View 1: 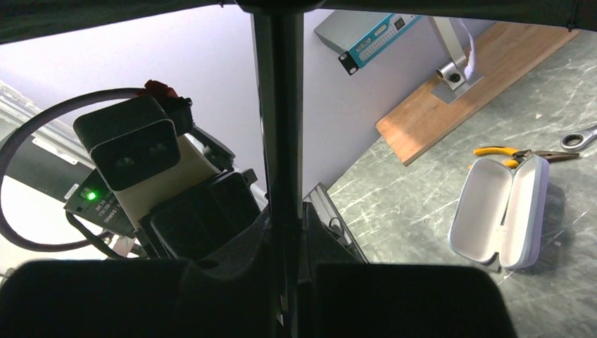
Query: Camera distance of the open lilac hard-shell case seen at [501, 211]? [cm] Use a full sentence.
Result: The camera is separated from the open lilac hard-shell case seen at [501, 211] by 51.3 cm.
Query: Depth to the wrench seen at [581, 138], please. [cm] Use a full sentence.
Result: From the viewpoint of this photo, the wrench seen at [581, 138] is 48.7 cm away.
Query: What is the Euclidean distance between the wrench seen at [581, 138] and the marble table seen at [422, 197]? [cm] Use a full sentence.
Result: The distance of the wrench seen at [581, 138] from the marble table seen at [422, 197] is about 27.7 cm.
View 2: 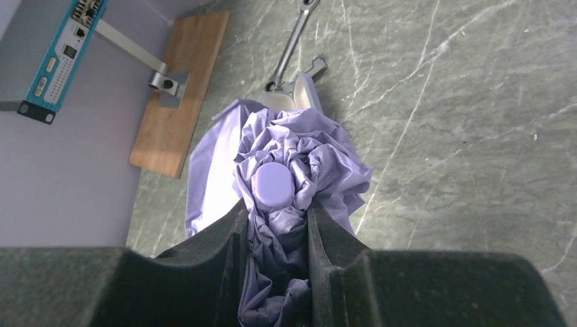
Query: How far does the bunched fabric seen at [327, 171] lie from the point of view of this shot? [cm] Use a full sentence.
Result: The bunched fabric seen at [327, 171] is at a depth of 13.2 cm.
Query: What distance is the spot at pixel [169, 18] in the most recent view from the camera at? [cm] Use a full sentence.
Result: The estimated depth of the spot at pixel [169, 18] in the most recent view from the camera is 88.9 cm.
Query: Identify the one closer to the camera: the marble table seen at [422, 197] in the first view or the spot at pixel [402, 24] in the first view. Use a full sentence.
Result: Between the marble table seen at [422, 197] in the first view and the spot at pixel [402, 24] in the first view, the one more in the foreground is the spot at pixel [402, 24] in the first view.
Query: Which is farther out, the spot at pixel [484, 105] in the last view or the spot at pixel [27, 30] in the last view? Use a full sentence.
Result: Comparing the spot at pixel [484, 105] in the last view with the spot at pixel [27, 30] in the last view, the object at greater depth is the spot at pixel [27, 30] in the last view.
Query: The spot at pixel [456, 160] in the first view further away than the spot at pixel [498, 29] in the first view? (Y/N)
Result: N
